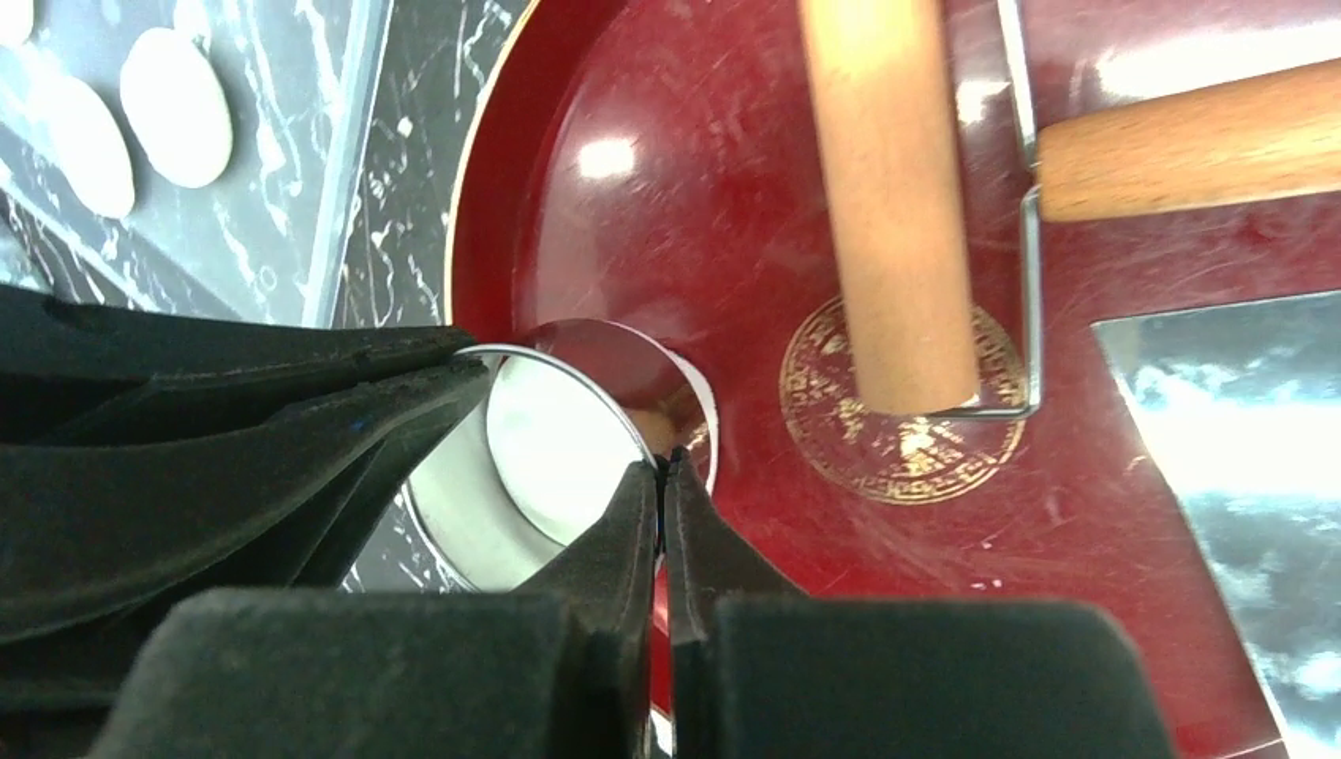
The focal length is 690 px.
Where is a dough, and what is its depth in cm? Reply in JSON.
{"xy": [86, 133], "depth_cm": 33.2}
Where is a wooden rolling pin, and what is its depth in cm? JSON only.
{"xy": [878, 64], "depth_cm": 15.0}
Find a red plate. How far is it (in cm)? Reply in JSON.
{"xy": [644, 222], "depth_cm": 22.2}
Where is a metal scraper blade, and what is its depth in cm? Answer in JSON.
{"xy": [1226, 370], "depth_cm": 16.3}
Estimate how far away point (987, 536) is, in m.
0.20
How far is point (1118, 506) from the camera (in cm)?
18.6
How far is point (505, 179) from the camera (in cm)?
22.7
